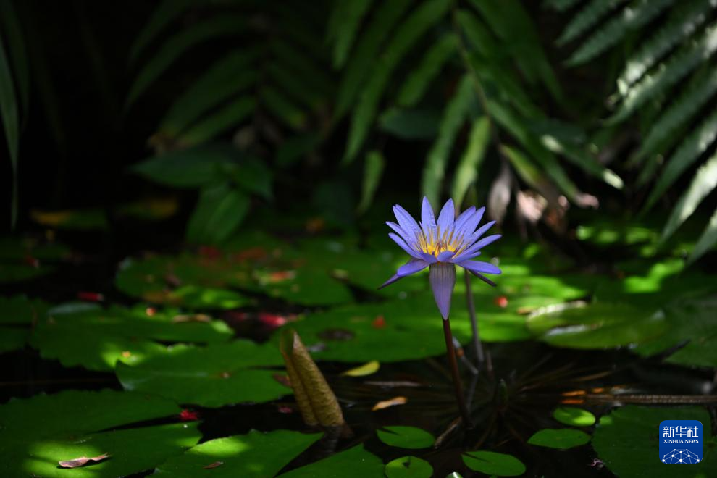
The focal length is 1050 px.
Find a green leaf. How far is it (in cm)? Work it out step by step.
Pixel: (116, 334)
Opposite edges: (30, 340), (231, 330)
Span in the image = sqrt((231 - 30)**2 + (340 - 330)**2) = 201 px
Real span ~ 24.6 cm
Depth = focal length * real span / span in the image = 1050 * 24.6 / 201 = 128.5 cm
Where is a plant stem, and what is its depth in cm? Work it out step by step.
Pixel: (455, 374)
Opposite edges: (446, 317), (468, 427)
Span in the image = sqrt((468 - 446)**2 + (427 - 317)**2) = 112 px
Real span ~ 10.8 cm
Depth = focal length * real span / span in the image = 1050 * 10.8 / 112 = 101.2 cm
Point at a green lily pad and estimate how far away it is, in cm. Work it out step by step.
Pixel: (397, 329)
Opposite edges: (274, 337), (523, 322)
Span in the image = sqrt((523 - 274)**2 + (337 - 322)**2) = 249 px
Real span ~ 31.3 cm
Depth = focal length * real span / span in the image = 1050 * 31.3 / 249 = 132.0 cm
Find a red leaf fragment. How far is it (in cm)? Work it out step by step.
Pixel: (82, 460)
Opposite edges: (59, 465), (110, 455)
Span in the image = sqrt((110 - 59)**2 + (465 - 455)**2) = 52 px
Real span ~ 4.8 cm
Depth = focal length * real span / span in the image = 1050 * 4.8 / 52 = 96.9 cm
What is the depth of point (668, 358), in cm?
118.2
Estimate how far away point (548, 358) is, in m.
1.22
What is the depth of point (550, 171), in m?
1.61
